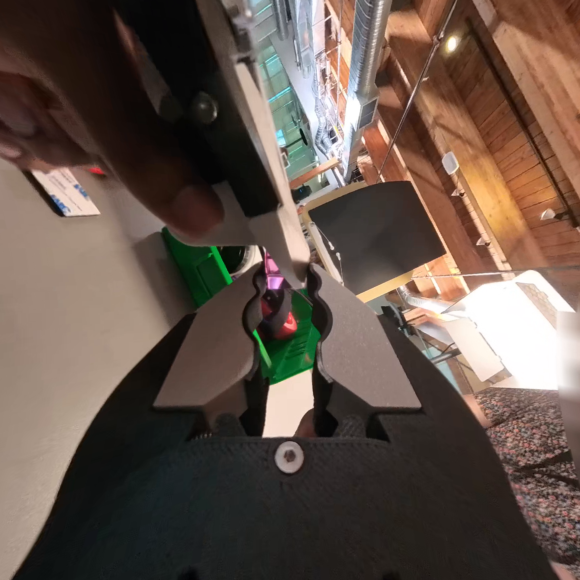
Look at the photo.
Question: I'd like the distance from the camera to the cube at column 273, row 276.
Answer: Around 13.6 cm

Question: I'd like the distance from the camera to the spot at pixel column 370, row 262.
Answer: Around 70.4 cm

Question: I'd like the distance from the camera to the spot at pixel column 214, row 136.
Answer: Around 6.8 cm

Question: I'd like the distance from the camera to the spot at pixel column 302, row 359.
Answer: Around 26.5 cm

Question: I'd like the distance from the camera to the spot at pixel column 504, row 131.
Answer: Around 273.0 cm

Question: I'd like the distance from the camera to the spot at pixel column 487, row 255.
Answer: Around 390.8 cm

